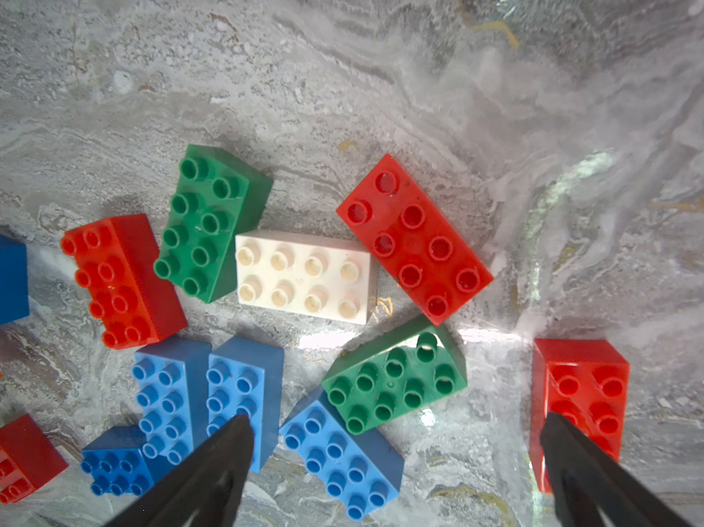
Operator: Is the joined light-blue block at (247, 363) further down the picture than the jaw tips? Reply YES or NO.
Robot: NO
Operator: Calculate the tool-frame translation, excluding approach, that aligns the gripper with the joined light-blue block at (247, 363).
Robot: left: 0.076 metres, then down: 0.024 metres
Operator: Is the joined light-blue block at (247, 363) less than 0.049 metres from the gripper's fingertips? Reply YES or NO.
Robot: NO
